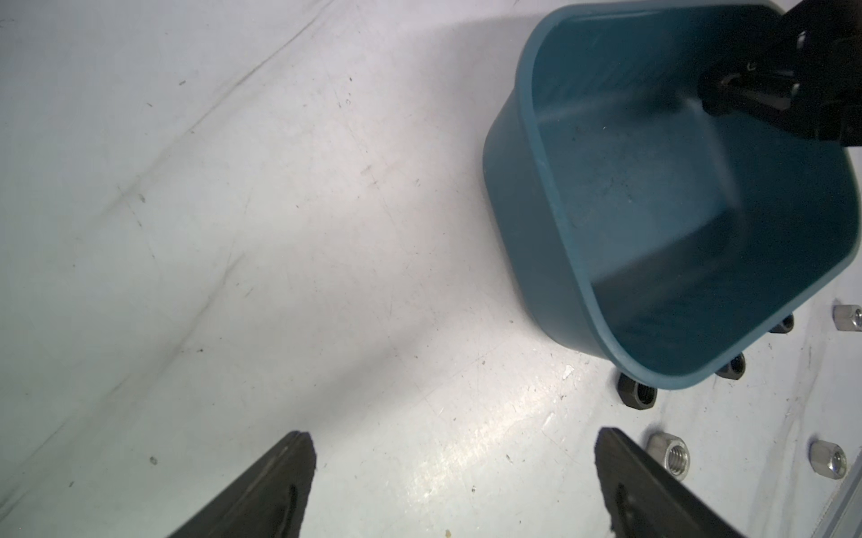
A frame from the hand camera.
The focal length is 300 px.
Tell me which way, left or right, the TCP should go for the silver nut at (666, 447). right
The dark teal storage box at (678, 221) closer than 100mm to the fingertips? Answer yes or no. no
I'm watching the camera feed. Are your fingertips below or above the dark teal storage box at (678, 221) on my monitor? below
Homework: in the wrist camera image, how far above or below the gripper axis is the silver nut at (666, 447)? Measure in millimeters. down by 96mm
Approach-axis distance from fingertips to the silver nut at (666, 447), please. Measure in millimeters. ~63mm
